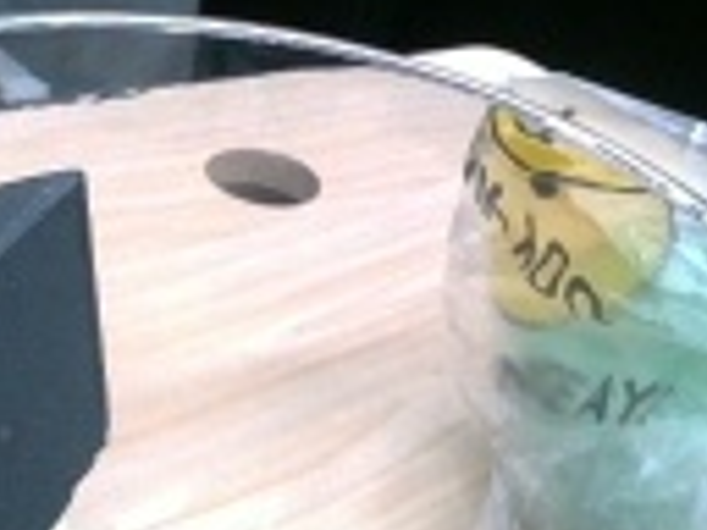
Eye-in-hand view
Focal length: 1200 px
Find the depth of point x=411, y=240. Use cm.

24.3 cm

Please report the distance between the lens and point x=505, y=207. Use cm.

23.4 cm

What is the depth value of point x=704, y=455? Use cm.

19.1 cm

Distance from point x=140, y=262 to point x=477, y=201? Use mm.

67 mm

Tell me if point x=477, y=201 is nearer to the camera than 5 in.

no

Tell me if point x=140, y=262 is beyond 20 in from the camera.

no

